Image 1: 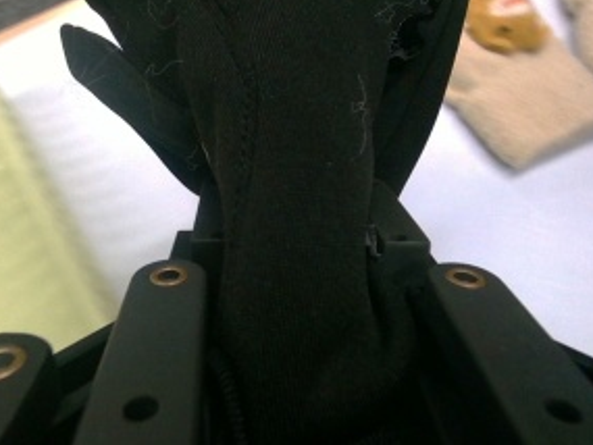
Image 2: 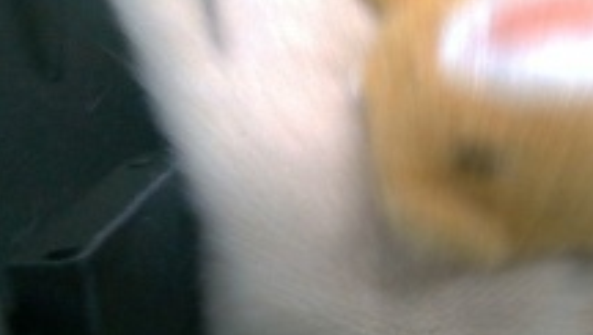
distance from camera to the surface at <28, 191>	12 cm
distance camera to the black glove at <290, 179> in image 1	8 cm
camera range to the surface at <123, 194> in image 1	26 cm
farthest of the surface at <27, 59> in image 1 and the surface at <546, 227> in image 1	The surface at <27, 59> in image 1
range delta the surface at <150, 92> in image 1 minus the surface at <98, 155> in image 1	-15 cm
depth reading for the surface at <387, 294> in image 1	8 cm
